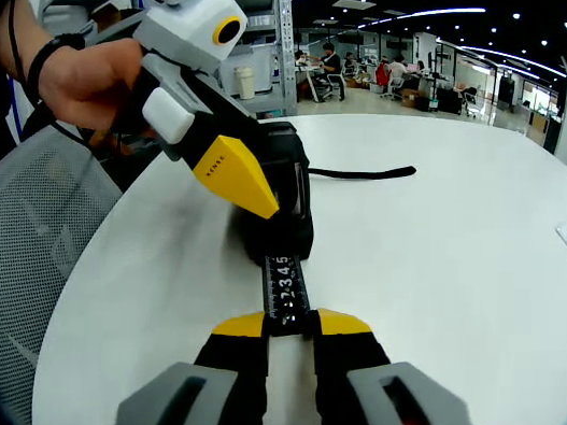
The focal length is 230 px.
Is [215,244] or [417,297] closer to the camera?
[417,297]

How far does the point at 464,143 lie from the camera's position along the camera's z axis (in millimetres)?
338

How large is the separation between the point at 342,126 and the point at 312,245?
312 mm

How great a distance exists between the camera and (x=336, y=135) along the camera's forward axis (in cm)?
36.9

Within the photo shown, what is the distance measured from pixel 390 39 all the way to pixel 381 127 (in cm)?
658.5

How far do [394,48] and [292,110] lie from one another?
609.9cm

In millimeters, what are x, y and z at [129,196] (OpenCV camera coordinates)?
(-216, -20, 267)

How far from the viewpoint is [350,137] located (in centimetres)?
35.7

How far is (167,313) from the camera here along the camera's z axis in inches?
5.23

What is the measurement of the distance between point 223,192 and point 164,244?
113mm

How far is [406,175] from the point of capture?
24.8 cm

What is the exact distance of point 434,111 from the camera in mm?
3481

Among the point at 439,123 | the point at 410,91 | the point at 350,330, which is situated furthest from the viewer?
the point at 410,91

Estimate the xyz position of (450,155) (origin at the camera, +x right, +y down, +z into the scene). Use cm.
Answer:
(27.2, -9.2, 29.2)

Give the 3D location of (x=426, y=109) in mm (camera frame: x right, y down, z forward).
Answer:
(2792, -2013, 3490)

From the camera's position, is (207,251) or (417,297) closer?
(417,297)

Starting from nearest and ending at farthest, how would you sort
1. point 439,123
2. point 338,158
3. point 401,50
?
point 338,158
point 439,123
point 401,50

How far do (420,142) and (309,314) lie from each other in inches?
14.25

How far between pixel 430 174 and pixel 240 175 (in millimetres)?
251

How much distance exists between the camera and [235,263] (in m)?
0.17

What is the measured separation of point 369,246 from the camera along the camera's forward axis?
168mm

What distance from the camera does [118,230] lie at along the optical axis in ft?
0.68

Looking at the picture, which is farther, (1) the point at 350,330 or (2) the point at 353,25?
(2) the point at 353,25
